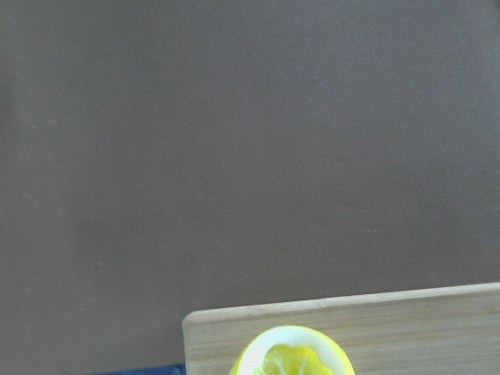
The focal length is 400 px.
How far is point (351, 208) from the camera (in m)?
0.203
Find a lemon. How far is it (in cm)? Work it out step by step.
Position in the image: (293, 369)
Edge pixels: (231, 368), (352, 368)
Size in the image = 352 − 231 = 121 px
True size ≈ 4.3 cm
Distance from the camera = focal length × true size ÷ size in the image = 400 × 4.3 ÷ 121 = 14.2 cm
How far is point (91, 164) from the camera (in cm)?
22.3
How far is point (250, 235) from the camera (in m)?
0.207
